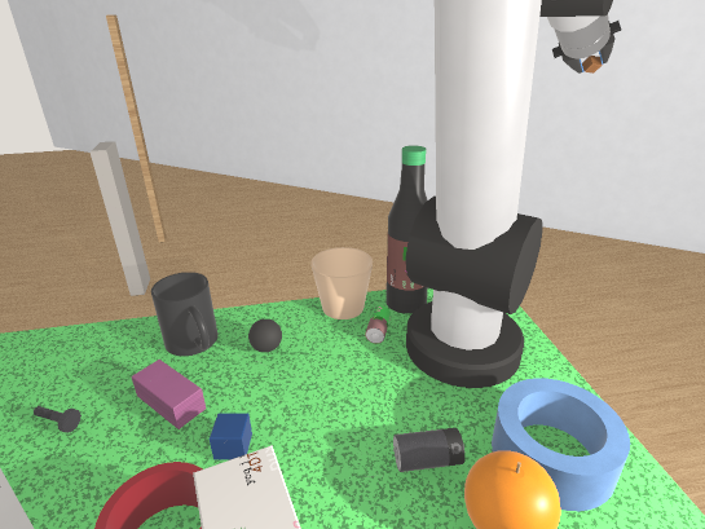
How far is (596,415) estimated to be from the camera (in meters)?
0.451

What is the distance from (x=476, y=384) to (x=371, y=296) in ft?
0.732

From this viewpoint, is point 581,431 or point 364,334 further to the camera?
point 364,334

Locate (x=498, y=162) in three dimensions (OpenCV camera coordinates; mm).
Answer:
(130, -91, 418)

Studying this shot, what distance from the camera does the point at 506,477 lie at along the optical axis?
14.61 inches

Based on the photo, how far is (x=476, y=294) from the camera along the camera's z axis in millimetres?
495

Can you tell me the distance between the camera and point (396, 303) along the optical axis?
0.669 meters

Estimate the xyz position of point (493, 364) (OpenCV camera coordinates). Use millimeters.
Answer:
(157, 111, 530)

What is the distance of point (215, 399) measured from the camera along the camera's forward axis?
20.98 inches

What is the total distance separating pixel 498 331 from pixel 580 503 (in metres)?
0.197

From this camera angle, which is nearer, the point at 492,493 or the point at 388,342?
the point at 492,493

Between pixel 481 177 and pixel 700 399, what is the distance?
5.441ft

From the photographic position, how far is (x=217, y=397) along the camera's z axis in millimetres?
535

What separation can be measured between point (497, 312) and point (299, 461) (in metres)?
0.267

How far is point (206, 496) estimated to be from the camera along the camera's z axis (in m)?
0.200

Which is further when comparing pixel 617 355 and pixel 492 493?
pixel 617 355

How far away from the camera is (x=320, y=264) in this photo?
67.3 cm
